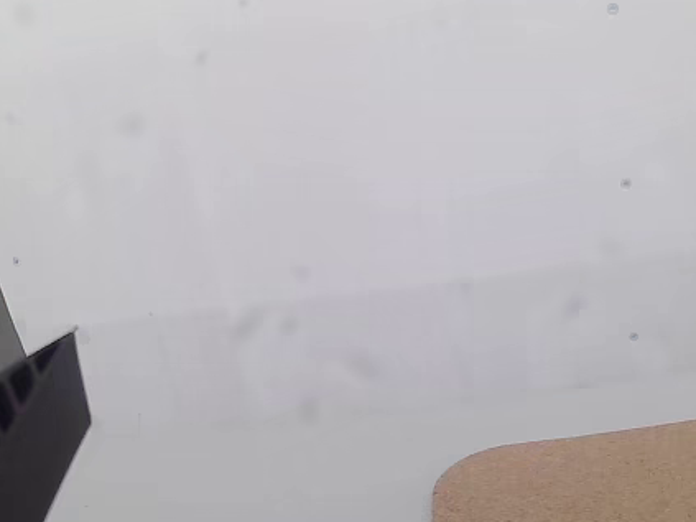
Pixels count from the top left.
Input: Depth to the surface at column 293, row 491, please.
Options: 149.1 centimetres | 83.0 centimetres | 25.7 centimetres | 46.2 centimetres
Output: 46.2 centimetres
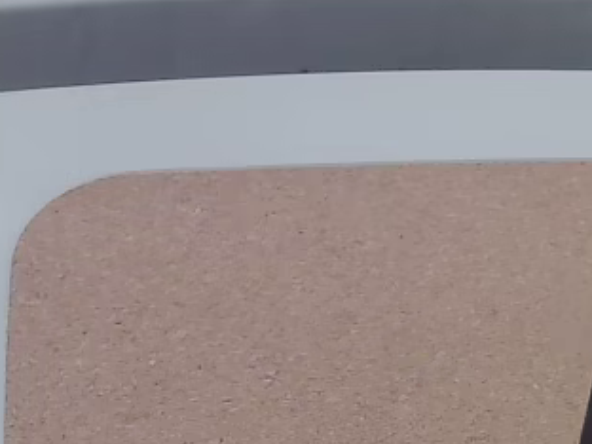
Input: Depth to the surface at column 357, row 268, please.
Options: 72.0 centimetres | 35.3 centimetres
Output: 35.3 centimetres
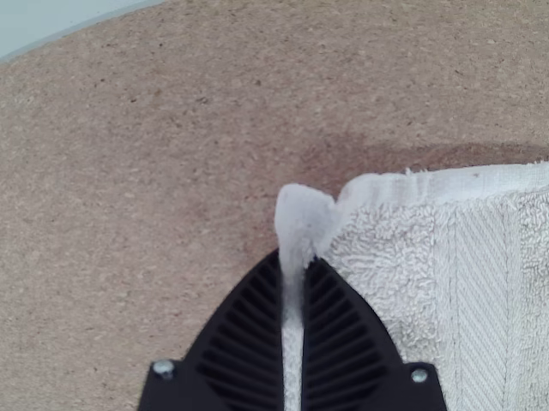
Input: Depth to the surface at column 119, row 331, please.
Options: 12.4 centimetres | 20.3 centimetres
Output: 12.4 centimetres
